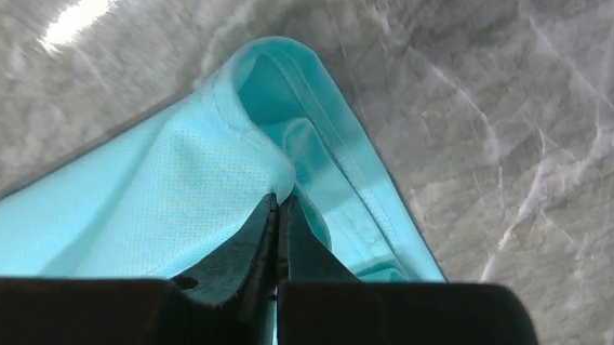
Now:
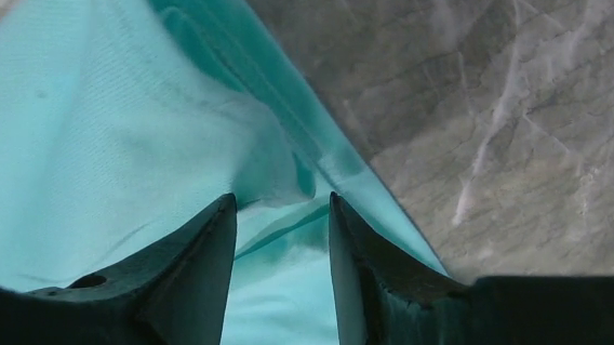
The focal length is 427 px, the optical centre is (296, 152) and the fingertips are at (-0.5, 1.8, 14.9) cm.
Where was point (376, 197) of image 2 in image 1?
[422, 258]
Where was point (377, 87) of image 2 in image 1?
[437, 183]
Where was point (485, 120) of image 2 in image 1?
[513, 213]
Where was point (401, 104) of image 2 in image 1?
[452, 196]
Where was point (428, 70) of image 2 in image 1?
[476, 175]
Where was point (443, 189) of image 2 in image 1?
[474, 259]
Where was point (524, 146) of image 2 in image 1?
[539, 234]
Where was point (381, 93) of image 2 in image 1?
[439, 187]
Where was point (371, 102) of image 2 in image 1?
[430, 192]
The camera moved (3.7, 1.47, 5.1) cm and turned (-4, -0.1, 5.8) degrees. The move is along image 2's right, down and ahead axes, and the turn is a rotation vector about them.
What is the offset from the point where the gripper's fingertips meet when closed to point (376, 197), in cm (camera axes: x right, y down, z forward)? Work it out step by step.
Same point in image 1: (422, 258)
Lens distortion: small
Corrected for the turn = (422, 258) rotated by (4, 0.1, -5.8) degrees = (430, 214)
Parallax in x = 430 - 376 = 54 px
Pixels from centre = 430 - 296 = 134 px
Depth = (focal length * move right - pixels from centre * move ahead) / parallax = (427 * 3.7 - 134 * 5.1) / 54 = (1579.9 - 683.4) / 54 = 896.5 / 54 = 16.6 cm
Right of the camera = (x - centre x) * depth / focal length = (376 - 296) * 16.6 / 427 = 3.1 cm
Down from the camera = (y - centre y) * depth / focal length = (197 - 152) * 16.6 / 427 = 1.7 cm
Offset = (right, down, depth) - fingertips = (3.1, 1.7, 16.6) - (-0.5, 1.8, 14.9) = (3.6, -0.1, 1.7) cm
Would the fingertips close on that exact spot? maybe
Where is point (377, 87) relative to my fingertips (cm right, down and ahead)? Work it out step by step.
Same point in image 1: (437, 183)
Lens distortion: small
Corrected for the turn = (437, 183) rotated by (4, 0.1, -5.8) degrees = (439, 139)
Parallax in x = 439 - 377 = 62 px
Pixels from centre = 439 - 296 = 143 px
Depth = (focal length * move right - pixels from centre * move ahead) / parallax = (427 * 3.7 - 143 * 5.1) / 62 = (1579.9 - 729.3) / 62 = 850.6 / 62 = 13.7 cm
Right of the camera = (x - centre x) * depth / focal length = (377 - 296) * 13.7 / 427 = 2.6 cm
Down from the camera = (y - centre y) * depth / focal length = (87 - 152) * 13.7 / 427 = -2.1 cm
Offset = (right, down, depth) - fingertips = (2.6, -2.1, 13.7) - (-0.5, 1.8, 14.9) = (3.1, -3.9, -1.2) cm
Would the fingertips close on that exact spot? no
